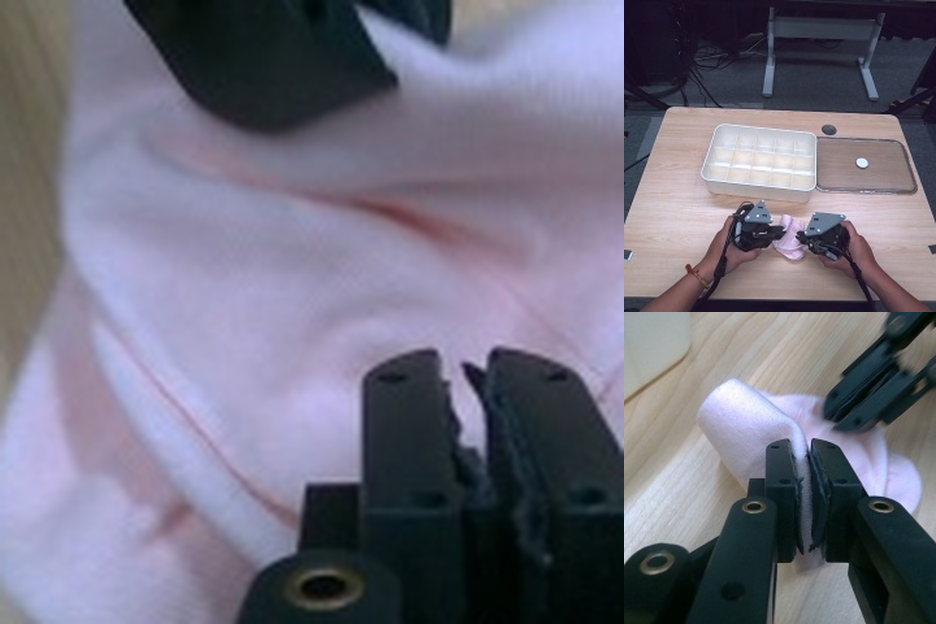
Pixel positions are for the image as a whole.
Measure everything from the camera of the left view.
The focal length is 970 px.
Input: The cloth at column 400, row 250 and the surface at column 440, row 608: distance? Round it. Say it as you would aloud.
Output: two inches
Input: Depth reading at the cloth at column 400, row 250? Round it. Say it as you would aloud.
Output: four inches
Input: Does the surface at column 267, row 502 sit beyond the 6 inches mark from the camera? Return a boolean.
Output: false
